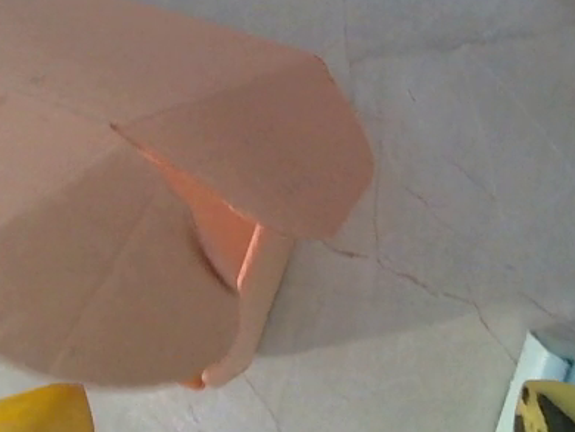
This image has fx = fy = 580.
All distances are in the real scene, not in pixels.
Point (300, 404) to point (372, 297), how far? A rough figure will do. About 2 inches.
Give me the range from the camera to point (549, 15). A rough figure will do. About 8 inches.
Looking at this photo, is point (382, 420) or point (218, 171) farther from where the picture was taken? Point (382, 420).
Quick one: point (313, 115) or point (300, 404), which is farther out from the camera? Point (300, 404).
